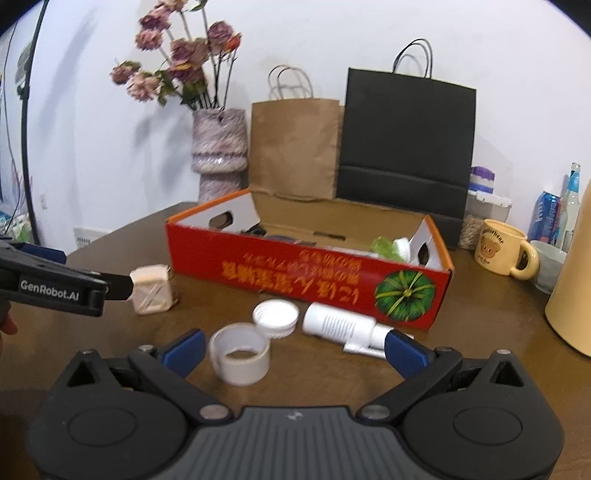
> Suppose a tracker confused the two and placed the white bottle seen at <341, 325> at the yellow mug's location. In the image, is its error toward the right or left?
Right.
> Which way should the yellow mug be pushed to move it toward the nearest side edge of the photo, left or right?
Right.
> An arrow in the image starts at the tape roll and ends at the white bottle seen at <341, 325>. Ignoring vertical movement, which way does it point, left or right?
Right.
